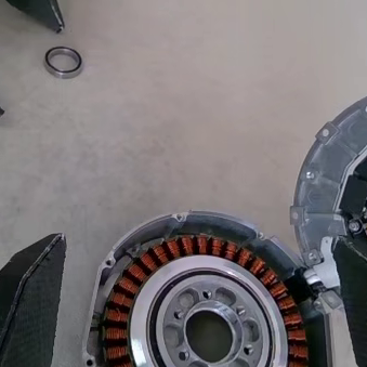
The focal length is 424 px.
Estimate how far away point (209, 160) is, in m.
0.212
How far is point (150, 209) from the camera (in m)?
0.187
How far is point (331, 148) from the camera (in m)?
0.144
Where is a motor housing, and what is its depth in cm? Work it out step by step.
Pixel: (207, 334)
Opposite edges: (88, 329), (328, 329)
Apparent size = 328 - 88 = 240 px
Real size: about 8.2 cm
Depth = focal length * real size / apparent size = 424 * 8.2 / 240 = 14.5 cm
